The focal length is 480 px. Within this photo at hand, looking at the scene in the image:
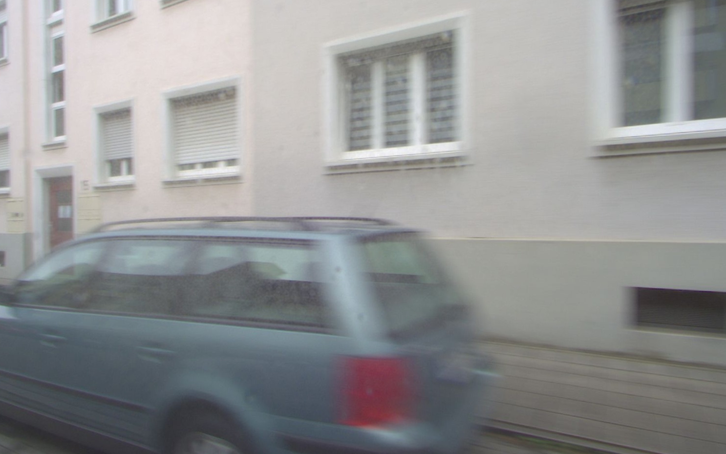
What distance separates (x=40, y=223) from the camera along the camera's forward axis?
10523 mm

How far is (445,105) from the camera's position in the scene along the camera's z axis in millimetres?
6045

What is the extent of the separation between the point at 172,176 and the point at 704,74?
7.58 m

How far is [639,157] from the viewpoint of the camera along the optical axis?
4847mm

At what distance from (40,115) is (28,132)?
1.75 ft

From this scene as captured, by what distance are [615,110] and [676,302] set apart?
188cm

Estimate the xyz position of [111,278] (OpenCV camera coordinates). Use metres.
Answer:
(-1.48, 0.29, 2.69)

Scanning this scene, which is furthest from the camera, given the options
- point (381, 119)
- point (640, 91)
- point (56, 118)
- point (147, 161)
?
point (56, 118)

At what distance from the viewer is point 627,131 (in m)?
5.08

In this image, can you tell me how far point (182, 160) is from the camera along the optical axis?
8.43 meters

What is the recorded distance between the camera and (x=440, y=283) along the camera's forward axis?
2889 millimetres

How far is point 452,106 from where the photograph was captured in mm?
6034

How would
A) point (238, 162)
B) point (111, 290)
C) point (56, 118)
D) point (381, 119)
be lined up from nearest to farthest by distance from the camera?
point (111, 290), point (381, 119), point (238, 162), point (56, 118)

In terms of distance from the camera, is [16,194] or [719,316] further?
[16,194]

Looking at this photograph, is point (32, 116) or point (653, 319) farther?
point (32, 116)

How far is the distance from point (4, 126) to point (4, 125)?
3.8 inches

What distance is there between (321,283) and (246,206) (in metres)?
4.64

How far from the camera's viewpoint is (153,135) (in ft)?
27.9

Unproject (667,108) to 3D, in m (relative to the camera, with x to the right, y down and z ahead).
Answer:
(2.93, -1.11, 4.93)

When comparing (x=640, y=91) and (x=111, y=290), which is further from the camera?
(x=640, y=91)

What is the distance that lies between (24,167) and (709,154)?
1254 centimetres

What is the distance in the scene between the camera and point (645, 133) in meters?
5.00

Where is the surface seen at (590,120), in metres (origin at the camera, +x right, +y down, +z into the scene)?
(2.26, -1.02, 5.01)
